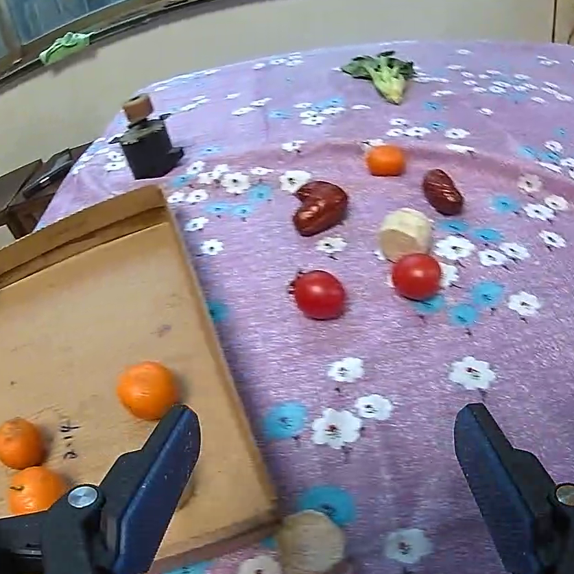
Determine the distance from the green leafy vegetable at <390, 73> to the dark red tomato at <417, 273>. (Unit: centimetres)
The distance is about 39.0 centimetres.
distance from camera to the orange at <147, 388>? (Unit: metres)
Roughly 0.215 metres from the viewpoint.
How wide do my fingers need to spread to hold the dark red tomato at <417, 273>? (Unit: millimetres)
Around 31 millimetres, I'd say.
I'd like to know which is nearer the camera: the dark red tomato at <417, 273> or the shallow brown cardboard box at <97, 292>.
The dark red tomato is closer.
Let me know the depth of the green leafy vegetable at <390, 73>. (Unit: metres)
The depth is 0.514 metres.
